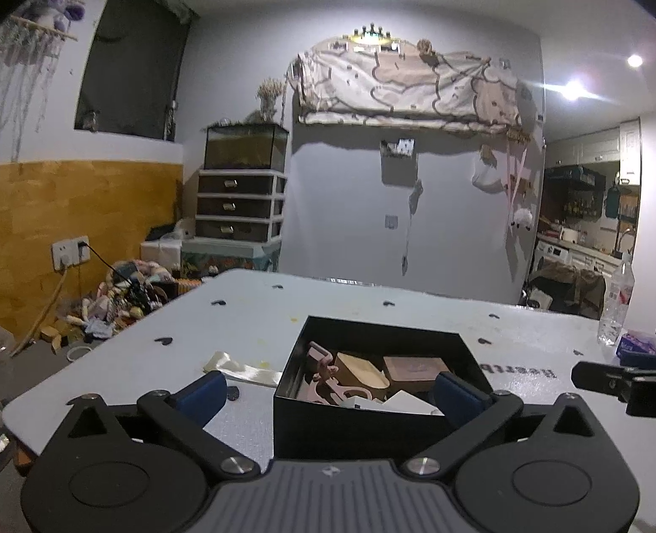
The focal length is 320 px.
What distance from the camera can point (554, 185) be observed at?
2810 mm

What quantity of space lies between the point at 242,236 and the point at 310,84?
70.8 cm

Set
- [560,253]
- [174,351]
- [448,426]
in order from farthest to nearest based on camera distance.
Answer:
[560,253] → [174,351] → [448,426]

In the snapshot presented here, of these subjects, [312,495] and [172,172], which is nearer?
[312,495]

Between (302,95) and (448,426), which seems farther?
(302,95)

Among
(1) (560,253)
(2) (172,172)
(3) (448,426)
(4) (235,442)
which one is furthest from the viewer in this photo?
(1) (560,253)

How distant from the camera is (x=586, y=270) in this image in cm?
107.9

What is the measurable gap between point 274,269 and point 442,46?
4.172 ft

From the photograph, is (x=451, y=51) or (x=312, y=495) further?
(x=451, y=51)

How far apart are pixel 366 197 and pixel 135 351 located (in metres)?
1.105

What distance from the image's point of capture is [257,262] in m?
1.144

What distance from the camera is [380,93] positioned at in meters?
1.156

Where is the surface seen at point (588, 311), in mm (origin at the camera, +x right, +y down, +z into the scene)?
(1199, 168, 1071)

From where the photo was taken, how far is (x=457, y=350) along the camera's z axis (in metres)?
0.356

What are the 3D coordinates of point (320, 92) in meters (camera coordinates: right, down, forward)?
(-0.032, -0.741, 1.188)

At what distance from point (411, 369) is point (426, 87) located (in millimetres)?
1213

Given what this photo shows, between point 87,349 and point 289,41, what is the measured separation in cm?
145.8

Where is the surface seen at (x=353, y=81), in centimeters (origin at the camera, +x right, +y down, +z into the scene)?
(10.5, -79.0, 116.8)

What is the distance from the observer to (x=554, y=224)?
267.5cm

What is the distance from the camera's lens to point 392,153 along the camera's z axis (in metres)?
1.220

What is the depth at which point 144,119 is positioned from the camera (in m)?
1.138

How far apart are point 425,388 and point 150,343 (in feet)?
1.209

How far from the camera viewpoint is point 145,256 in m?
1.157
